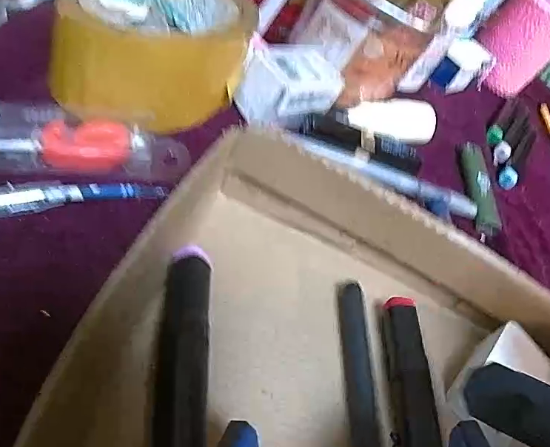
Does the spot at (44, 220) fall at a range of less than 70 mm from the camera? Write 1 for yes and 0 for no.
0
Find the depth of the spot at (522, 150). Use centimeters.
36.9 cm
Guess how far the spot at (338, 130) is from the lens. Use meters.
0.251 m
